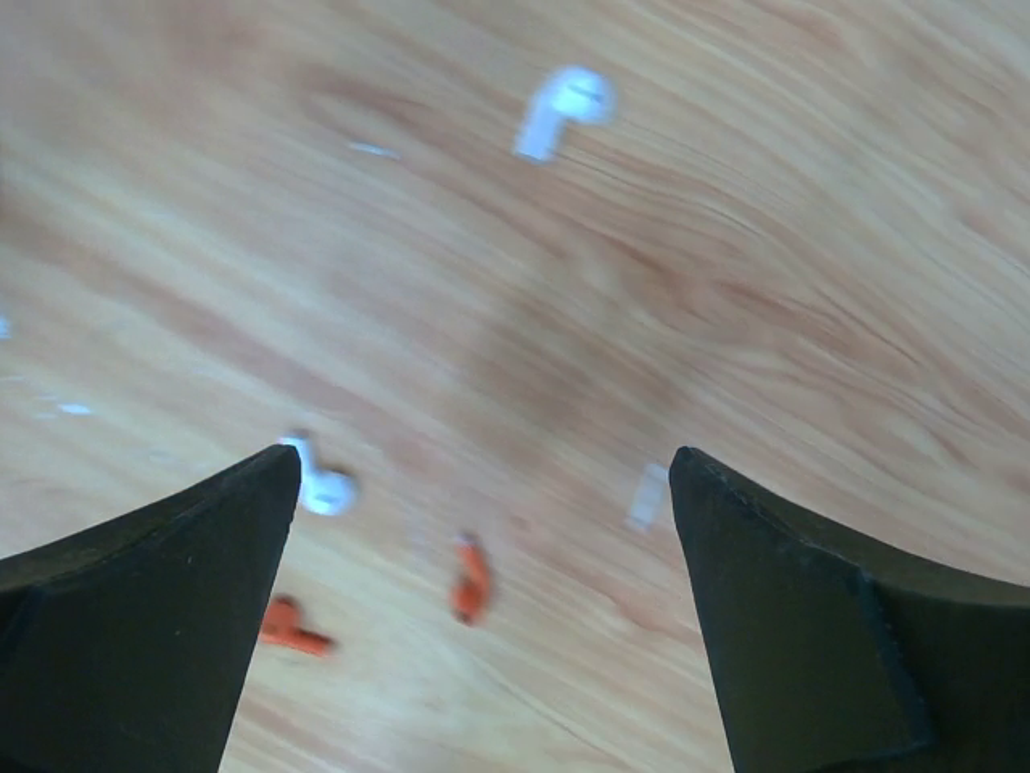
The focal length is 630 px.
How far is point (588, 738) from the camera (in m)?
0.259
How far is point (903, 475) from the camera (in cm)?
22.5
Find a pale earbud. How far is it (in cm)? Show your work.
Pixel: (576, 95)
Opposite edges: (517, 140), (605, 80)
Span in the image = sqrt((605 - 517)^2 + (140 - 80)^2) = 107 px
Actual span ≈ 3.3 cm
Depth = focal length * actual span / span in the image = 630 * 3.3 / 107 = 19.4 cm
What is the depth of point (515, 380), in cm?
22.5
